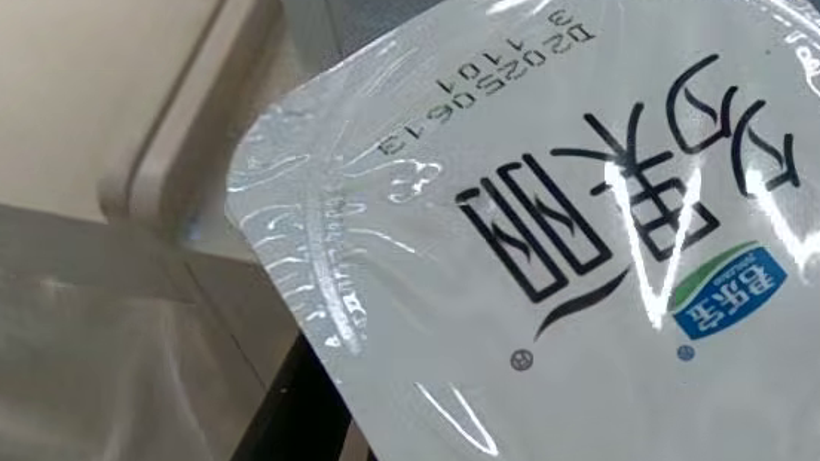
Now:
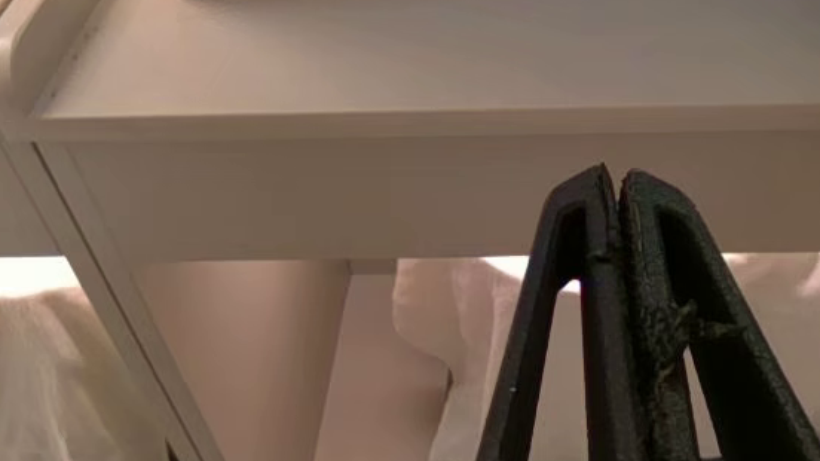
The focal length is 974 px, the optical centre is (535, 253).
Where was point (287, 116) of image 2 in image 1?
hidden
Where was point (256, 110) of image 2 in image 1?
hidden
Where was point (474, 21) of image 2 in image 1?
hidden
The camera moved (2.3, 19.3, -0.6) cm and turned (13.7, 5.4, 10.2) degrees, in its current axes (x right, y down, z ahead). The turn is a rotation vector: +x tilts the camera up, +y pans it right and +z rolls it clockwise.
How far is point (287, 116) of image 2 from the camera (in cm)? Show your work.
Same point in image 1: hidden, so can't triangulate
Depth by eye ≈ 42.0 cm
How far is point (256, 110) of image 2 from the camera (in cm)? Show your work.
Same point in image 1: hidden, so can't triangulate
Depth by eye ≈ 42.0 cm
